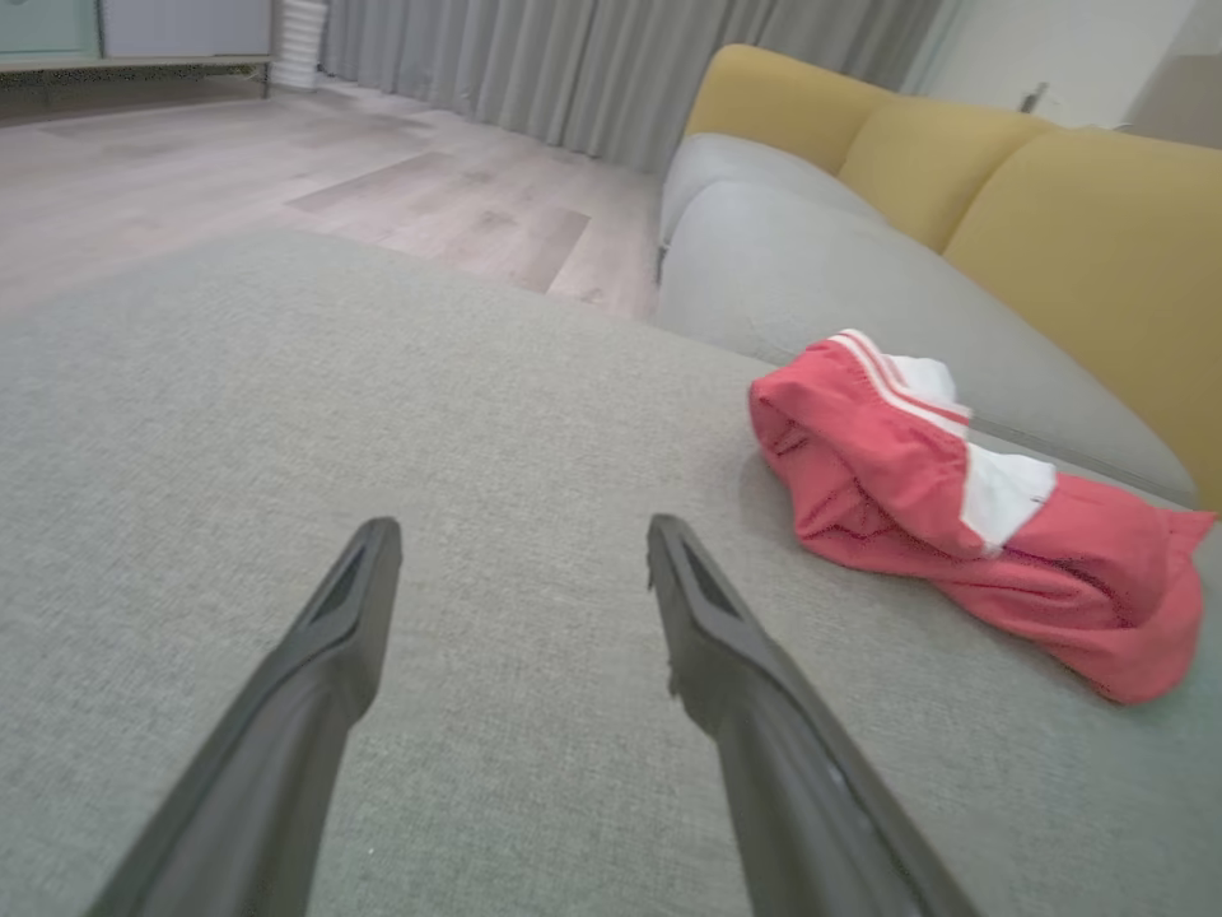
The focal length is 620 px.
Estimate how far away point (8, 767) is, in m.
0.154
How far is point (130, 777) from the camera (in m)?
0.158
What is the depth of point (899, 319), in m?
0.714
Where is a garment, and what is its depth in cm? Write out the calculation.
Location: (850, 484)
Edge pixels: (749, 395), (1201, 619)
Span in pixels = sqrt((1201 - 749)**2 + (619 - 395)**2) = 504 px
Physical span ~ 21.9 cm
Distance from the camera = focal length * physical span / span in pixels = 620 * 21.9 / 504 = 26.9 cm
